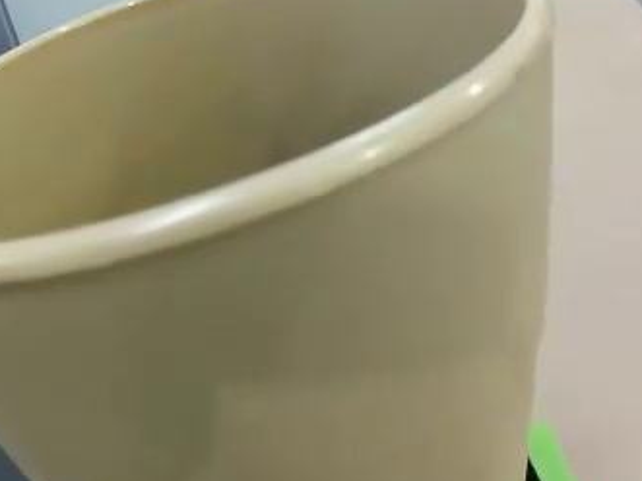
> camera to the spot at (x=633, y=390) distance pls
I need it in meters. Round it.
about 0.22 meters
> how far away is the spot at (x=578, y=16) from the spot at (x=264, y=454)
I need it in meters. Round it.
about 0.55 meters
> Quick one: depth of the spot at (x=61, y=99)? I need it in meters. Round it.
about 0.10 meters
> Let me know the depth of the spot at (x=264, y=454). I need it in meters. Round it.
about 0.06 meters
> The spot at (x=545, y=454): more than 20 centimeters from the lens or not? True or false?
false
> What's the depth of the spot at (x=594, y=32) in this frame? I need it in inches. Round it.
about 19 inches
